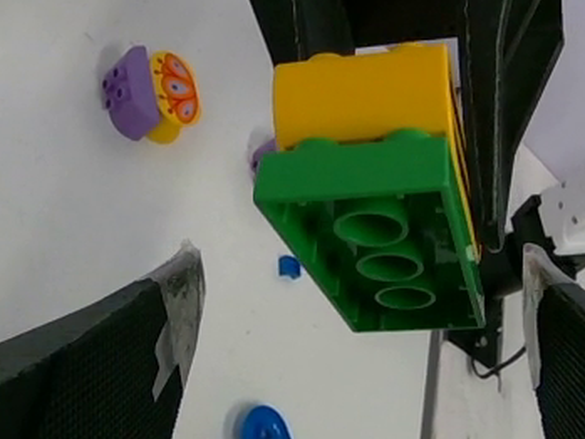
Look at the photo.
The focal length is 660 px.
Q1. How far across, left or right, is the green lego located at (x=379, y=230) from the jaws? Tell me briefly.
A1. Should be 0.005 meters to the right.

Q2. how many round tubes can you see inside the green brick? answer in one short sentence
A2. there are three round tubes inside the green brick.

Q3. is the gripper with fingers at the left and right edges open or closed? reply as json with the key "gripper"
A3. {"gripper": "open"}

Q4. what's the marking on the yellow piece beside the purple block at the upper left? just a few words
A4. orange wing-like pattern with round spots

